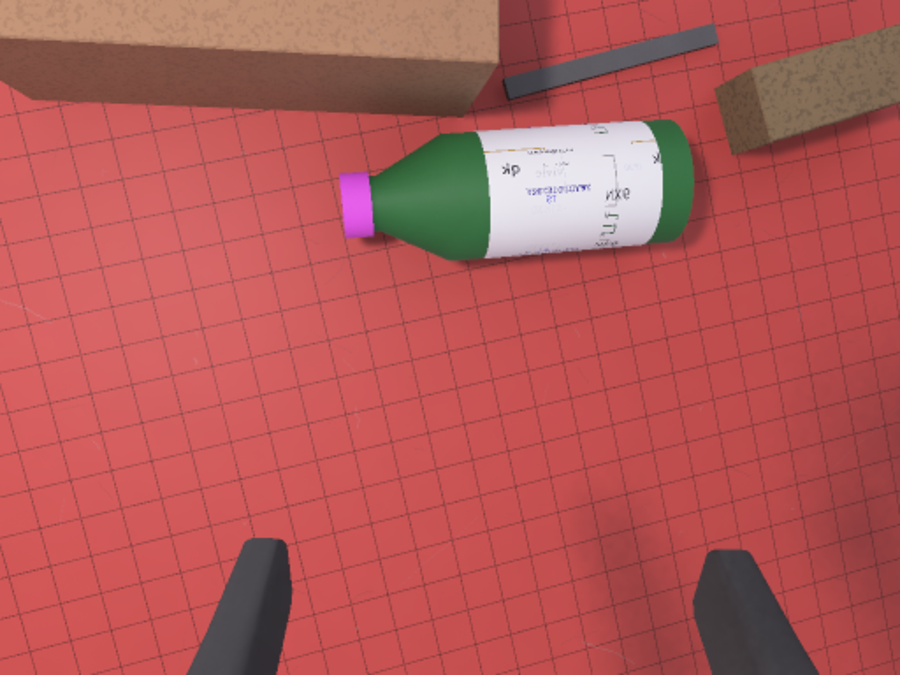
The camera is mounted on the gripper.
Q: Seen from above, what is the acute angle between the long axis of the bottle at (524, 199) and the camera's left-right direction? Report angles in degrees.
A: 5°
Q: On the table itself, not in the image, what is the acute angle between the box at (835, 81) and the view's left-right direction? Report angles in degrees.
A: 18°
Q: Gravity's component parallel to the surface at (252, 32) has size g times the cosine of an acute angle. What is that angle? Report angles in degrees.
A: 90°
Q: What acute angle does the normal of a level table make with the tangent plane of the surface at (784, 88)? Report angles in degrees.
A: 90°
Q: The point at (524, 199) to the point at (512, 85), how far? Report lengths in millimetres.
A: 84 millimetres
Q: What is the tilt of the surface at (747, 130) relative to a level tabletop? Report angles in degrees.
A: 90°
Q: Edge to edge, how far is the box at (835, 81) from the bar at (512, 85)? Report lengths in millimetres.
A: 22 millimetres
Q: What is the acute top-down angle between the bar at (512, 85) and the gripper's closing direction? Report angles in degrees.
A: 18°
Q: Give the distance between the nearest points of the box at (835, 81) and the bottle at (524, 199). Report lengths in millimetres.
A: 47 millimetres
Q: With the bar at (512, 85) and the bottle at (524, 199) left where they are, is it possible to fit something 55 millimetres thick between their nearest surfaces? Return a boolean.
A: false
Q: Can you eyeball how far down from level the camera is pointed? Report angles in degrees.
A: 81°
